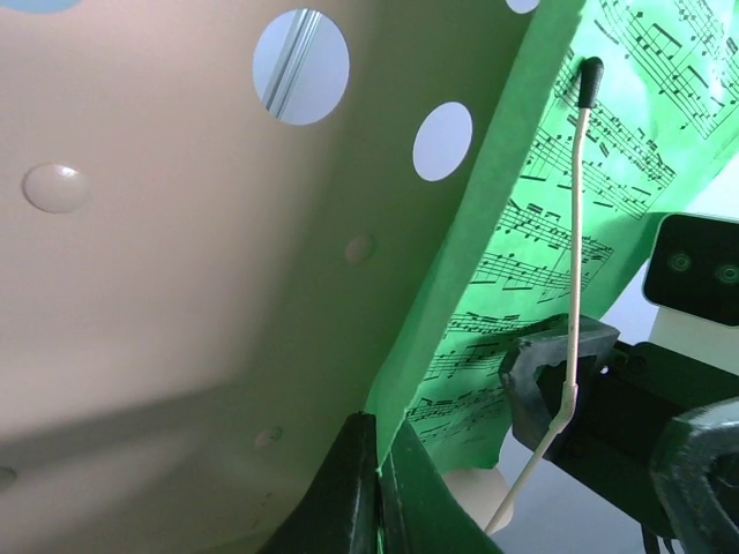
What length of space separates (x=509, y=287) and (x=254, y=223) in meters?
0.106

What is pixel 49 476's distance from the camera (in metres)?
0.094

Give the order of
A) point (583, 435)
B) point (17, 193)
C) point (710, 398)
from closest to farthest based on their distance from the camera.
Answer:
point (17, 193), point (710, 398), point (583, 435)

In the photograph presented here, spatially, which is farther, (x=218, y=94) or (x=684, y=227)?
(x=684, y=227)

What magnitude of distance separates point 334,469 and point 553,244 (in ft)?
0.413

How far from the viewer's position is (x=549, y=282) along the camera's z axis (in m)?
0.177

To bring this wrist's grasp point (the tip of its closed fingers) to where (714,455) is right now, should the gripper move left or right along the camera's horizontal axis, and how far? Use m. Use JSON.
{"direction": "right", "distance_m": 0.087}

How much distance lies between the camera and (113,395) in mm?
94

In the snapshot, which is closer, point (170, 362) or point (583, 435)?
point (170, 362)

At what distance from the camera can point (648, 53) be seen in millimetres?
136

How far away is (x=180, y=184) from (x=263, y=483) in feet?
0.328

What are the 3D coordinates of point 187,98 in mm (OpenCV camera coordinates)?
(-30, -29, 73)

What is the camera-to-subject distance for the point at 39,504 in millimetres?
97

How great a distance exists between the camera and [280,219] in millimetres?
94

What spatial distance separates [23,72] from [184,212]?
0.030m

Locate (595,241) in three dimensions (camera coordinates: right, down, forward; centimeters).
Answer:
(9.2, -1.5, 18.4)

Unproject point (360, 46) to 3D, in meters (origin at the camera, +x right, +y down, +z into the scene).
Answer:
(-0.002, -0.044, 0.085)

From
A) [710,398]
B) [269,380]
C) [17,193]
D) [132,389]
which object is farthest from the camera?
[710,398]

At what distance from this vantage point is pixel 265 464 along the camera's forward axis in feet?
0.440

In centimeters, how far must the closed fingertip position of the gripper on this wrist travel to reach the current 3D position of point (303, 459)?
5.8

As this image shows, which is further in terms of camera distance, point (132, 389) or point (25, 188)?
point (132, 389)

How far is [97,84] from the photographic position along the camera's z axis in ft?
0.215

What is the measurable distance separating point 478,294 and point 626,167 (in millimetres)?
74

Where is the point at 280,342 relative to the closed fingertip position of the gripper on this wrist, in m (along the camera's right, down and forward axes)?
(-0.024, -0.018, 0.016)

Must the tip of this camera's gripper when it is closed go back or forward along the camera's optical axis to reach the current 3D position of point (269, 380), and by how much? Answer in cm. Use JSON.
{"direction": "forward", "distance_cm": 2.1}

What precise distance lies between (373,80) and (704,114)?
0.154 metres

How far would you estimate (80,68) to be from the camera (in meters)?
0.064
